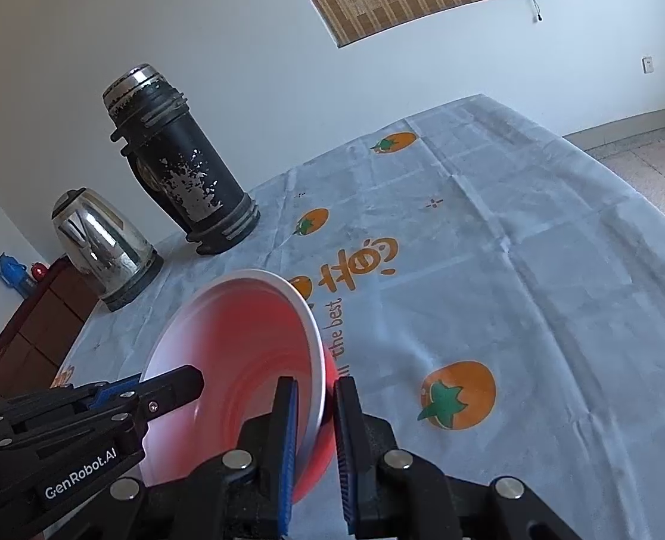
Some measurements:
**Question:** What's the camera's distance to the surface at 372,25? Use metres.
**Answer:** 1.439 m

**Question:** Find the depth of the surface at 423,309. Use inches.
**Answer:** 11.8 in

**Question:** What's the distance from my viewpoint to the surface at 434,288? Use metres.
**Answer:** 0.313 m

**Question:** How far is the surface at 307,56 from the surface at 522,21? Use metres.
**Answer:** 1.096 m

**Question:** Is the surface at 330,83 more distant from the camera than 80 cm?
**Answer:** yep

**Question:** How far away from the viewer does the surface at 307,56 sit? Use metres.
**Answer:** 1.513 m

